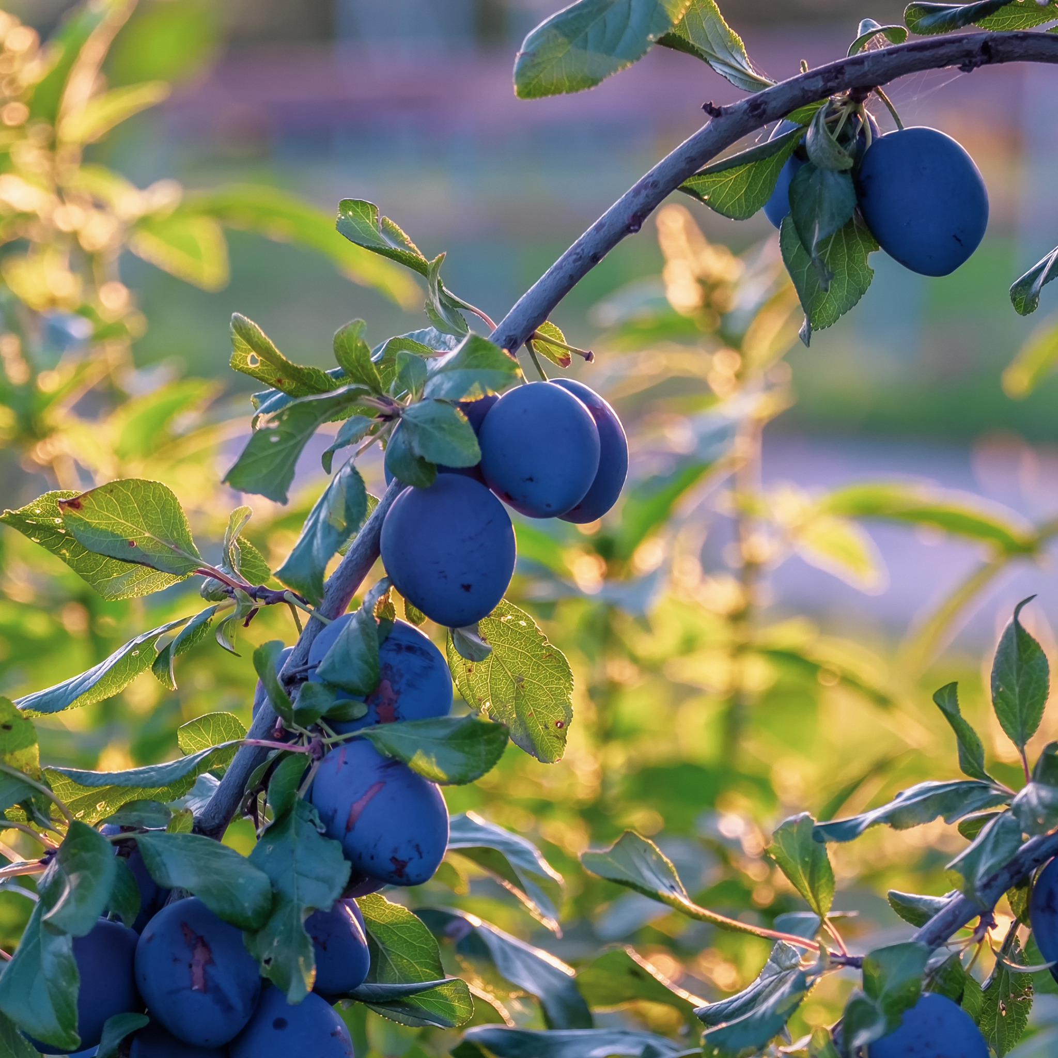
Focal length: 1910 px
### Range to the drooping leaf @ [295, 895]? Measure in cm. Leave out the unit.
49.7

### Pixel [177, 814] closer than 20 cm to the lens?
no

### Please tell me the depth of pixel [406, 842] as seen from the camera. Measure in cm. Leave out the unit.
51.0

### Kindly provide the distance between pixel [406, 842] and the drooping leaf @ [295, 895]. Measure in cm. Leave out the unit.
3.3

### Checking: how far is pixel [972, 219] from pixel [177, 814]? Measure in cm. Leave out the unit.
29.5

### Camera distance of pixel [972, 219]? Measure in cm. Leave out the unit.
58.4

